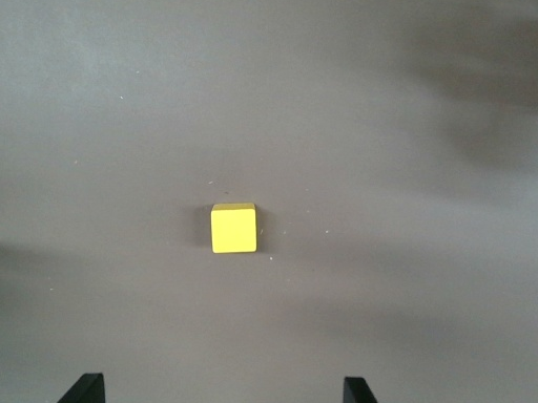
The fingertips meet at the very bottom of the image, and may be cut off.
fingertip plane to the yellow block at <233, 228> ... 11.8 in
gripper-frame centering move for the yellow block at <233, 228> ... 0.4 in to the left, then 1.5 in up
